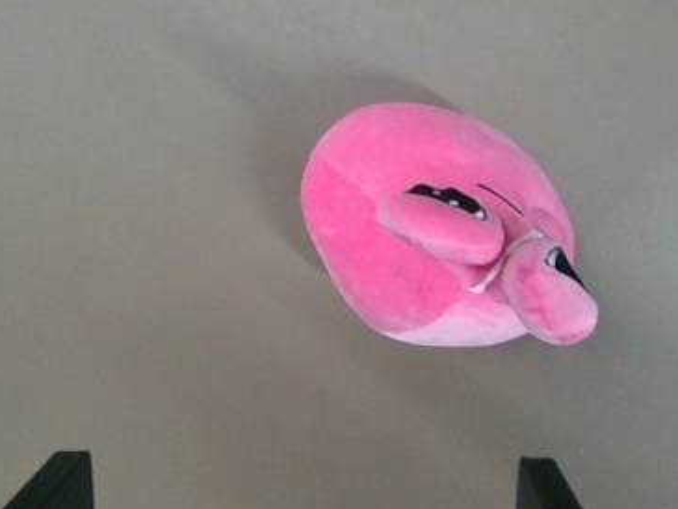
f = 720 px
### Could you tell me how far to the left or right the pink toy seen at column 439, row 225 is from the fingers? Answer in a sentence.
The arm's lateral step to align the jaws with the pink toy seen at column 439, row 225 is 5.2 centimetres to the right.

### tcp to the pink toy seen at column 439, row 225 along the approach axis, how far
Answer in a sentence.
The forward offset of the pink toy seen at column 439, row 225 from the gripper's fingertips along the approach axis is 18.6 centimetres.

### What's the vertical misalignment between the gripper heading and the pink toy seen at column 439, row 225, seen in the wrist cam? Answer in a sentence.
In the wrist view, the vertical jog that puts the tool tip in line with the pink toy seen at column 439, row 225 is 4.8 centimetres up.

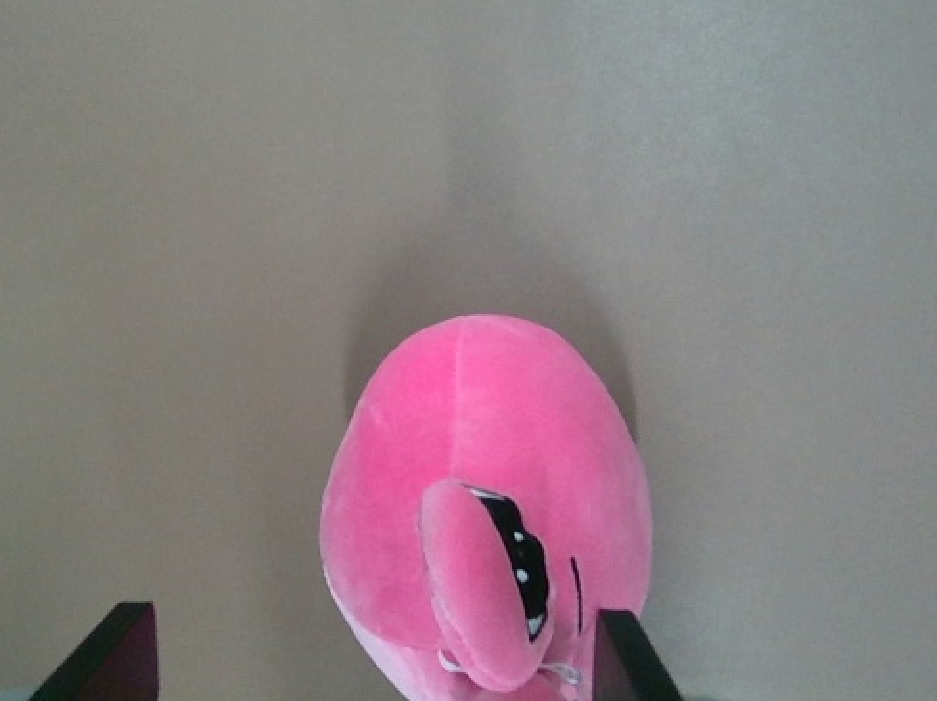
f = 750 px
### Could you tell me how far to the left or right the pink toy seen at column 487, row 518 is from the fingers? Answer in a sentence.
The arm's lateral step to align the jaws with the pink toy seen at column 487, row 518 is 3.0 centimetres to the right.

### tcp to the pink toy seen at column 487, row 518 along the approach axis, how far
Answer in a sentence.
The forward offset of the pink toy seen at column 487, row 518 from the gripper's fingertips along the approach axis is 6.7 centimetres.

### What's the vertical misalignment between the gripper heading and the pink toy seen at column 487, row 518, seen in the wrist cam? Answer in a sentence.
In the wrist view, the vertical jog that puts the tool tip in line with the pink toy seen at column 487, row 518 is 1.2 centimetres up.

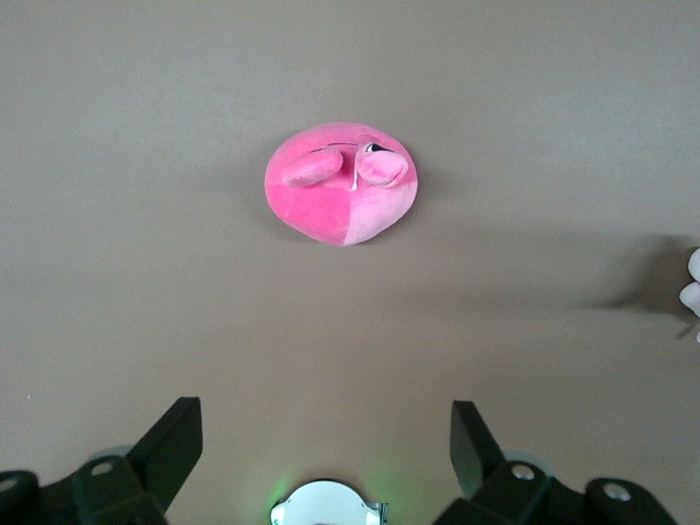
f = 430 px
### tcp to the pink toy seen at column 341, row 181 along the approach axis, how far
Answer in a sentence.
The forward offset of the pink toy seen at column 341, row 181 from the gripper's fingertips along the approach axis is 29.7 centimetres.

### What's the vertical misalignment between the gripper heading and the pink toy seen at column 341, row 181, seen in the wrist cam? Answer in a sentence.
In the wrist view, the vertical jog that puts the tool tip in line with the pink toy seen at column 341, row 181 is 12.8 centimetres up.

